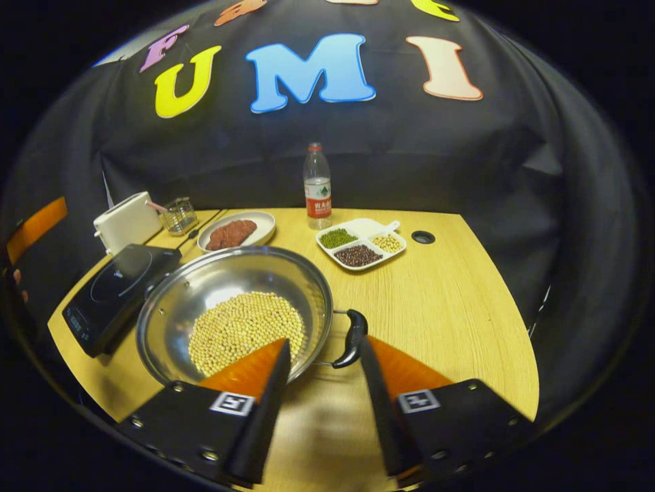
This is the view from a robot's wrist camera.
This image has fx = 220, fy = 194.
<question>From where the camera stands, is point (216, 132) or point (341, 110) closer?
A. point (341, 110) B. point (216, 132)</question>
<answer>A. point (341, 110)</answer>
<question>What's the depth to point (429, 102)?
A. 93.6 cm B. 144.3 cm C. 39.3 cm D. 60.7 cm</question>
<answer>C. 39.3 cm</answer>
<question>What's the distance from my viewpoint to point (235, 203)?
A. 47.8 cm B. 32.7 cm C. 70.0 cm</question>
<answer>C. 70.0 cm</answer>
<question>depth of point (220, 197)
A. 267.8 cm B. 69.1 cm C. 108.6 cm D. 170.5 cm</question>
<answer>B. 69.1 cm</answer>
